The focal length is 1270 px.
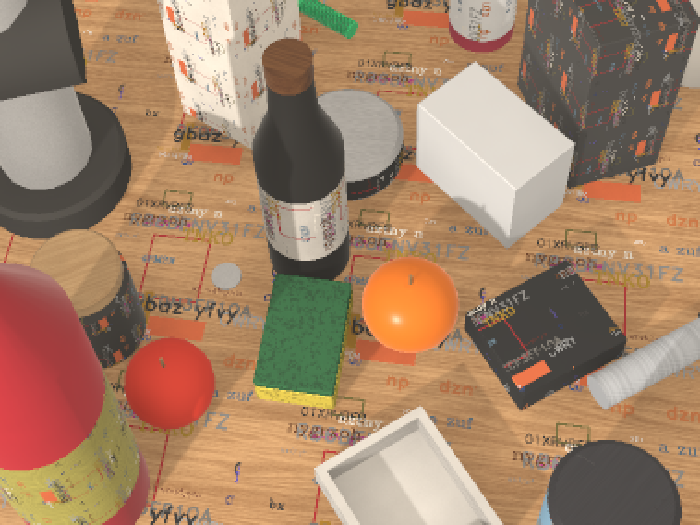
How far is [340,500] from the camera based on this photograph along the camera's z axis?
0.824 metres

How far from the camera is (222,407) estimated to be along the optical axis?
0.884 m

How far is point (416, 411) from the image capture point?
2.796 ft

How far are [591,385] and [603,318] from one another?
0.150ft

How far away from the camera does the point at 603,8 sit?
827mm

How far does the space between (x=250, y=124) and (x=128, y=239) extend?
0.127 metres

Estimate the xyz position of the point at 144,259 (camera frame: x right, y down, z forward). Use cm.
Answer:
(-15.3, -0.2, 94.2)

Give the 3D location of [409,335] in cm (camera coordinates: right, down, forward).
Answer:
(3.9, 4.9, 85.7)

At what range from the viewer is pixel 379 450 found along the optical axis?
859 mm

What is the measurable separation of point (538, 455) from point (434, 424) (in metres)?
0.071

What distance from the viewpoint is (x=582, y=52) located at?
84.3 centimetres

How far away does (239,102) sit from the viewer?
93.7 cm

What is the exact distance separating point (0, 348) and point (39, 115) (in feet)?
0.942

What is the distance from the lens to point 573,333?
873 millimetres

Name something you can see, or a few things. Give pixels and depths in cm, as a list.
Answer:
- box [224, 6]: 84.0 cm
